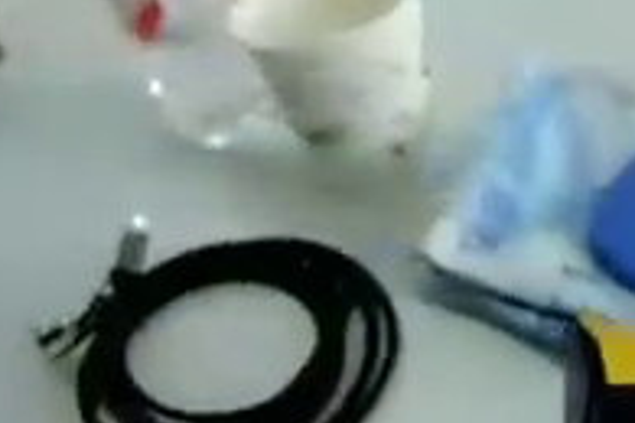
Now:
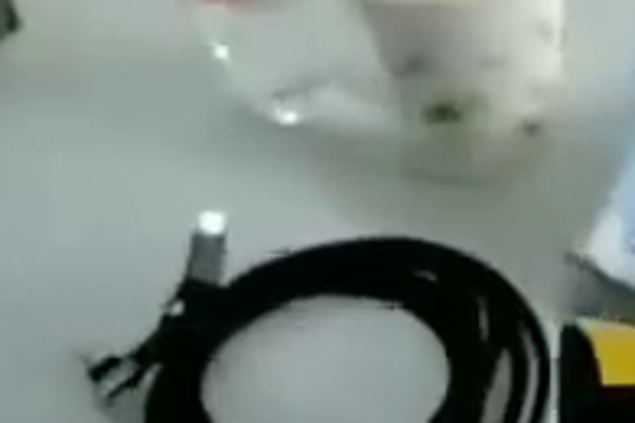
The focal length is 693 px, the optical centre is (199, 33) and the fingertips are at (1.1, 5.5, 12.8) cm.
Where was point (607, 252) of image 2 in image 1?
[442, 248]
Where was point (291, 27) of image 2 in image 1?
[213, 65]
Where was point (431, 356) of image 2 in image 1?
[303, 325]
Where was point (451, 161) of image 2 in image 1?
[331, 175]
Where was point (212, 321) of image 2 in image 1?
[136, 302]
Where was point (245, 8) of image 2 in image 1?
[168, 51]
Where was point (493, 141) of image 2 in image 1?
[360, 160]
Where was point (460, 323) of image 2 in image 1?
[326, 301]
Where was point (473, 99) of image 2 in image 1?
[342, 127]
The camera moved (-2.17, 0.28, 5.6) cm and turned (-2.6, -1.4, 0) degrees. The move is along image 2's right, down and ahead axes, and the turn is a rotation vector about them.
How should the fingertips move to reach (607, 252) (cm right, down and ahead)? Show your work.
In image 1: (442, 248)
Lens distortion: too large to triangulate
Estimated depth ≈ 14.9 cm
Right of the camera ≈ 10.5 cm
Down from the camera ≈ 5.6 cm
Offset = (right, down, depth) - fingertips = (10.5, 5.6, 14.9) - (1.1, 5.5, 12.8) = (9.4, 0.1, 2.1) cm
Between the fingers? no
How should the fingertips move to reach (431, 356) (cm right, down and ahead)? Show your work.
In image 1: (303, 325)
Lens distortion: too large to triangulate
Estimated depth ≈ 16.8 cm
Right of the camera ≈ 6.4 cm
Down from the camera ≈ 8.9 cm
Offset = (right, down, depth) - fingertips = (6.4, 8.9, 16.8) - (1.1, 5.5, 12.8) = (5.3, 3.4, 4.0) cm
Between the fingers? no
